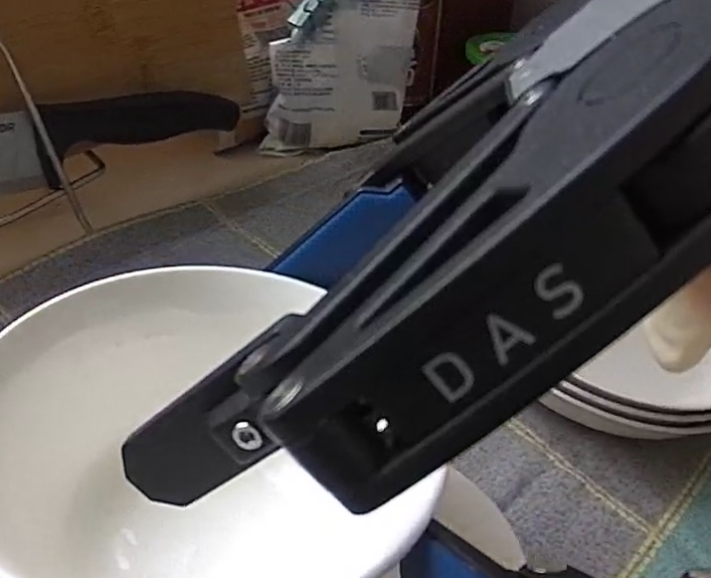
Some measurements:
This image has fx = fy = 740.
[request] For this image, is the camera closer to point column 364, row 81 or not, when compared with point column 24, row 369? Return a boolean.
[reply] false
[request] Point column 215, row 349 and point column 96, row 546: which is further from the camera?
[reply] point column 215, row 349
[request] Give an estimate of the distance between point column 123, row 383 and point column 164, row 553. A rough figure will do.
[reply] 5 centimeters
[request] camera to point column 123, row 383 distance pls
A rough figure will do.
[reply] 18 centimeters
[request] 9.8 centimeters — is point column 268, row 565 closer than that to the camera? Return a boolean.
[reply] false
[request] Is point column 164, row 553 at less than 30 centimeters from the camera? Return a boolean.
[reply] true
